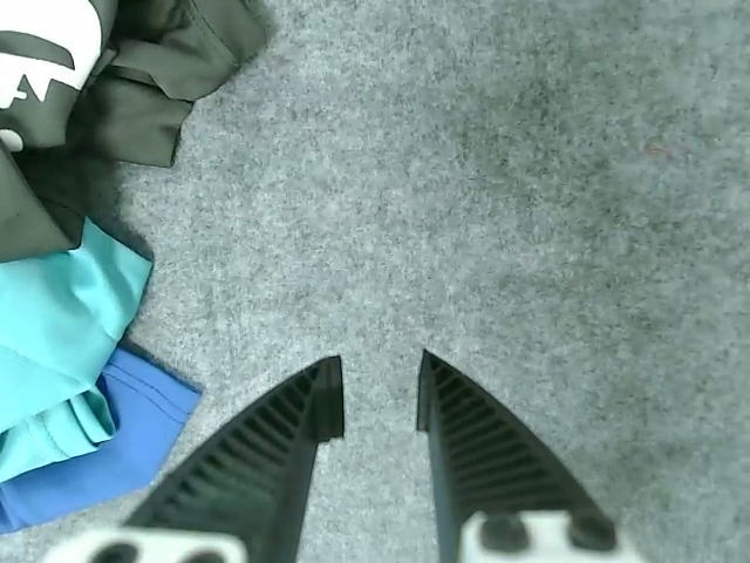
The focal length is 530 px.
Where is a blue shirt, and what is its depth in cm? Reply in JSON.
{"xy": [83, 461], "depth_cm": 24.7}
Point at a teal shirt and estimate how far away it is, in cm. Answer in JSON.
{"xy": [58, 317], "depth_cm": 21.5}
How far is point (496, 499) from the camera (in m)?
0.09
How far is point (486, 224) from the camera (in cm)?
23.0
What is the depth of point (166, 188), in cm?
23.1
